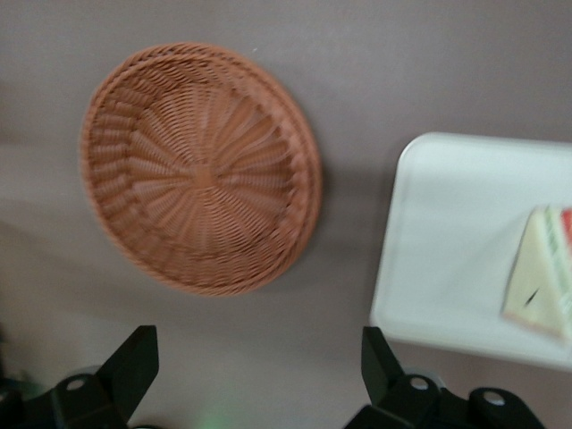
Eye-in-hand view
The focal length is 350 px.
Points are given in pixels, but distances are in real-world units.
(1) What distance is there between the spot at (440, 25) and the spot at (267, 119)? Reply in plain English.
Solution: They're about 20.3 cm apart.
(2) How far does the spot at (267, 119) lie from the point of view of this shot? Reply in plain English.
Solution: It's roughly 39.9 cm from the lens.
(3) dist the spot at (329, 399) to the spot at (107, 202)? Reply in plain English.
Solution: I'd say 42.6 cm.
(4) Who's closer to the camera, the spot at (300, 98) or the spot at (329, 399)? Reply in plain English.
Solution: Should be the spot at (300, 98).
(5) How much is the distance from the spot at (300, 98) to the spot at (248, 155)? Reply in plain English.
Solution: The distance is about 9.0 cm.
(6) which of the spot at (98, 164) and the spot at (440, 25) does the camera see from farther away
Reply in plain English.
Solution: That's the spot at (98, 164).
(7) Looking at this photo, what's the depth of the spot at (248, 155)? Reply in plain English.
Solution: The spot at (248, 155) sits about 41.7 cm away.
